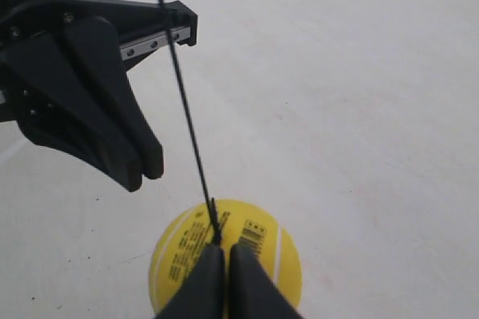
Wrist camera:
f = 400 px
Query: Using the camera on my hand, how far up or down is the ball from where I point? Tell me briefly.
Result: Target offset 12 millimetres up.
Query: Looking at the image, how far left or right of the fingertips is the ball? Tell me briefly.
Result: About 6 millimetres right, I think.
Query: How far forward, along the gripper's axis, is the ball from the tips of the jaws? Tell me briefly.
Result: Close to 7 millimetres.
